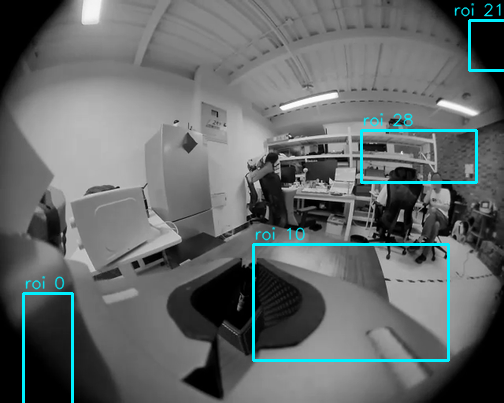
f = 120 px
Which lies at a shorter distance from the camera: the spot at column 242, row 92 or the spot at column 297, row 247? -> the spot at column 297, row 247
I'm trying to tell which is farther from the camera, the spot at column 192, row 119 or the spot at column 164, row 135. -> the spot at column 192, row 119
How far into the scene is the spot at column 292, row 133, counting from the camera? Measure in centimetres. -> 351 centimetres
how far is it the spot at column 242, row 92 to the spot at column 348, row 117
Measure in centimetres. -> 257 centimetres
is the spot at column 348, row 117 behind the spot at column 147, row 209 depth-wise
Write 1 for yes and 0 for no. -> 1
